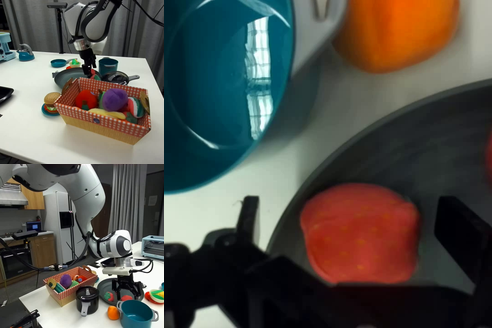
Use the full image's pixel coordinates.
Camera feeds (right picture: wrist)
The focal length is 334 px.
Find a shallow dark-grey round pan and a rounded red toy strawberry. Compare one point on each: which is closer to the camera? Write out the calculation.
Shallow dark-grey round pan: at (413, 166), depth: about 16.9 cm
Rounded red toy strawberry: at (360, 239), depth: about 13.7 cm
Depths: 13.7 < 16.9
Closer to the camera: rounded red toy strawberry
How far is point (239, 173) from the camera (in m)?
0.212
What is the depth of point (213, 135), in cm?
20.5
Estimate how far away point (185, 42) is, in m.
0.202
